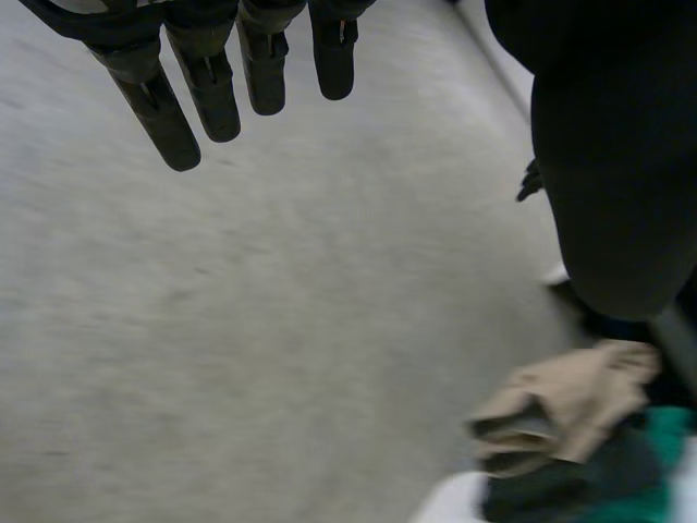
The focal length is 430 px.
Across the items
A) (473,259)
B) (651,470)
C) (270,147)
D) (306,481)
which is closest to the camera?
(651,470)

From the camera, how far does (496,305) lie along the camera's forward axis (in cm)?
133.7

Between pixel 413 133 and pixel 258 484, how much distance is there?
121.4 cm

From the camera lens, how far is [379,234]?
112.7 centimetres

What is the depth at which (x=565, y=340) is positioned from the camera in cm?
153.5

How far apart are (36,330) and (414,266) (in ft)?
2.776

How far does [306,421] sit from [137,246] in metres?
0.415

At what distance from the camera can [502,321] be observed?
131.8 cm

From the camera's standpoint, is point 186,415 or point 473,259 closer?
point 186,415

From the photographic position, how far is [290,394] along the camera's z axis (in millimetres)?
760

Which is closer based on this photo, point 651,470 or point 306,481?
point 651,470

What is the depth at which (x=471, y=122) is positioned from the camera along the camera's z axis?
1877mm

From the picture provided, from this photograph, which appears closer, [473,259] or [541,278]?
[473,259]

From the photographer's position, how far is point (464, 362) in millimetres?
1115

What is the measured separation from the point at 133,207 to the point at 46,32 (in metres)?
0.380

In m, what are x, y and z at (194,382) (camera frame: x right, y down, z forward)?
(-0.243, 0.184, 0.666)

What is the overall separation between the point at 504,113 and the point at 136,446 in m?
2.233

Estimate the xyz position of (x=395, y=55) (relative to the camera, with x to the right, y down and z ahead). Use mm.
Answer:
(185, -839, 1698)

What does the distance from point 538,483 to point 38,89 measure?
95.8 cm

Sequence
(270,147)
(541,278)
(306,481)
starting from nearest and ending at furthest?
(306,481), (270,147), (541,278)

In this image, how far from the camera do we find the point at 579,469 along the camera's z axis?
1.536 ft

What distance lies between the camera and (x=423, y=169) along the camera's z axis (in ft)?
4.691

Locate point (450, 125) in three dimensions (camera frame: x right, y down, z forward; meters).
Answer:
(0.408, -0.565, 1.730)
